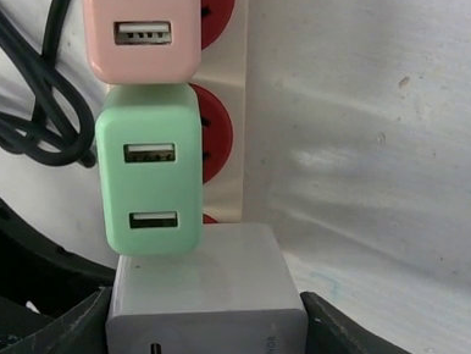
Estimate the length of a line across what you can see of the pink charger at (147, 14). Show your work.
Actual size ≈ 2.6 cm
Edge pixels: (83, 14), (200, 14)
Apparent size = 200 - 83 = 117 px
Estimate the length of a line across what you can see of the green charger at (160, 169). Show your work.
Actual size ≈ 2.5 cm
Edge pixels: (100, 171), (202, 168)
Apparent size = √((202 - 100)² + (171 - 168)²) = 102 px
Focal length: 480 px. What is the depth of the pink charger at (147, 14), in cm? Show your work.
Distance = focal length × actual size / apparent size = 480 × 2.6 / 117 = 10.7 cm
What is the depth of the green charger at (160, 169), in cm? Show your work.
Distance = focal length × actual size / apparent size = 480 × 2.5 / 102 = 11.8 cm
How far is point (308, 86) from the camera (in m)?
0.166
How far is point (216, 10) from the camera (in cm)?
13.5
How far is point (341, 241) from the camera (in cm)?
18.2
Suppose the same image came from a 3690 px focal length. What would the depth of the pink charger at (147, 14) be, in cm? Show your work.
Distance = focal length × actual size / apparent size = 3690 × 2.6 / 117 = 82.0 cm
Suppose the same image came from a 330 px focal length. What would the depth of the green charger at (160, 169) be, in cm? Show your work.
Distance = focal length × actual size / apparent size = 330 × 2.5 / 102 = 8.1 cm
